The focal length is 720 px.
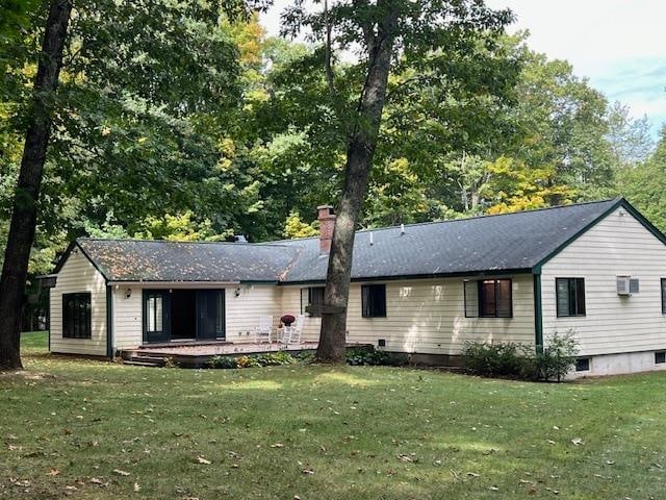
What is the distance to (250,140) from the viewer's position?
1619cm

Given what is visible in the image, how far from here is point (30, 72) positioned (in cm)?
2028

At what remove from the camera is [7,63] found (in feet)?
26.5

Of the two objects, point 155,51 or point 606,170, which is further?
point 606,170

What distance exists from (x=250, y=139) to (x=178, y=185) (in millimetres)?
3180

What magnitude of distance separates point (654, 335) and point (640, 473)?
14.0 m

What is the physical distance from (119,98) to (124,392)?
27.8 feet

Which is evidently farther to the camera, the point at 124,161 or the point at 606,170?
the point at 606,170

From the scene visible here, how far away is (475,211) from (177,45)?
25410mm

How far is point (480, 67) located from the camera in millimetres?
15547

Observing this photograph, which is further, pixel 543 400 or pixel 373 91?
pixel 373 91

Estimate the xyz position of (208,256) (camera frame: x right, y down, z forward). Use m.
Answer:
(-4.16, 0.23, 24.16)

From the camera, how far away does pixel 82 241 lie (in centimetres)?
2228

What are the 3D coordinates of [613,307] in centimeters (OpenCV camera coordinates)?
(720, 148, 1852)

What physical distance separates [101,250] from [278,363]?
7569mm

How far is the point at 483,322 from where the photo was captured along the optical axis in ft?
59.3

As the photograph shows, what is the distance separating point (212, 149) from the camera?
32125 millimetres

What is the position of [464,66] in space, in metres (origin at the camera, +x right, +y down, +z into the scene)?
(2.80, -3.91, 15.36)

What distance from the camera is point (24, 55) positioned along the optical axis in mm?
11016

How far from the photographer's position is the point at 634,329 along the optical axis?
745 inches

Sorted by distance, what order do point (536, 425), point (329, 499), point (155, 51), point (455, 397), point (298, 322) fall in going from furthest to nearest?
1. point (298, 322)
2. point (155, 51)
3. point (455, 397)
4. point (536, 425)
5. point (329, 499)

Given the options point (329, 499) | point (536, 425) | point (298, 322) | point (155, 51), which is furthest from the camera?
point (298, 322)

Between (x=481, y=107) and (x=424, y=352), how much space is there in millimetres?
6859
